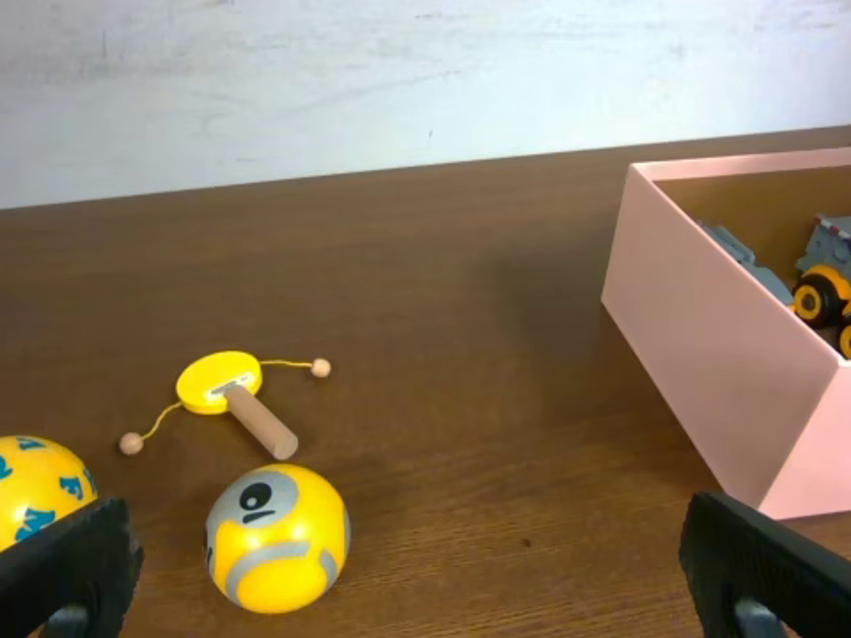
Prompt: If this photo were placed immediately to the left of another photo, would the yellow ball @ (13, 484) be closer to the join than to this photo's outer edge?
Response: no

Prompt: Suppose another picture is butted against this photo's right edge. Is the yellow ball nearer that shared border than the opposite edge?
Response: no

